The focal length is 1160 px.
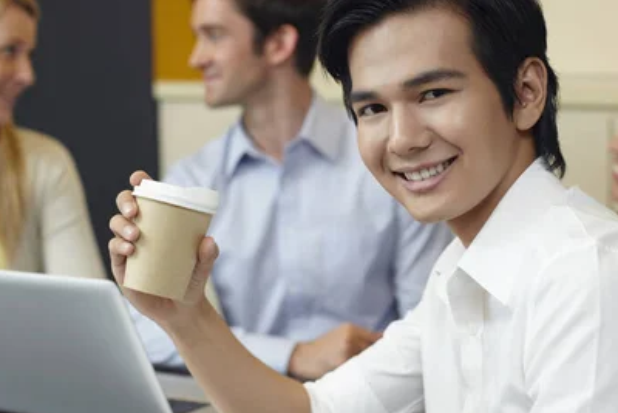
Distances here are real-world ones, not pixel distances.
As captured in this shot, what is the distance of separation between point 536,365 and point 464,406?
0.23 meters

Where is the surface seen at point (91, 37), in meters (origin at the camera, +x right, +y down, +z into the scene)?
(-0.77, -0.60, 4.13)

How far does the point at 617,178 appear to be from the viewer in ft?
7.37

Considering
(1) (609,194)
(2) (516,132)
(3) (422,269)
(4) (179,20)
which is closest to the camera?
(2) (516,132)

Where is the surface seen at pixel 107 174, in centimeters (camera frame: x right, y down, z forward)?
(-72, -12, 417)

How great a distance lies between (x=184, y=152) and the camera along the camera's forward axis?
157 inches

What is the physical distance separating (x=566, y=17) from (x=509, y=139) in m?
2.08

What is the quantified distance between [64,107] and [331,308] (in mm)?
2001

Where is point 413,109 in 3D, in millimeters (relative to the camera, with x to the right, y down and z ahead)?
(121, -113, 1342)

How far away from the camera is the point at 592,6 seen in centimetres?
329

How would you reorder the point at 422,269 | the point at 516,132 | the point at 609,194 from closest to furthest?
the point at 516,132 → the point at 422,269 → the point at 609,194

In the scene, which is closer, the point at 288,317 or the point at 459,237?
the point at 459,237

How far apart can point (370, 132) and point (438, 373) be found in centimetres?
33

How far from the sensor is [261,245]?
2628 mm

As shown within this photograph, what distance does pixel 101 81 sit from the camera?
4.13m

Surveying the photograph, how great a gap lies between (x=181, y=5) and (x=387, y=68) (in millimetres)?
2859

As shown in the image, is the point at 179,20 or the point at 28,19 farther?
the point at 179,20

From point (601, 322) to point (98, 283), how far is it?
0.73 m

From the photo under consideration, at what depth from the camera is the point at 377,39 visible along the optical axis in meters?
1.35

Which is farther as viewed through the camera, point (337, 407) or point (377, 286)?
point (377, 286)

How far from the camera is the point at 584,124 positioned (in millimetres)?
3104

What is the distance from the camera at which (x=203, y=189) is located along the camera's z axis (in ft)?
4.21

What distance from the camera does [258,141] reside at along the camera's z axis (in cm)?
275
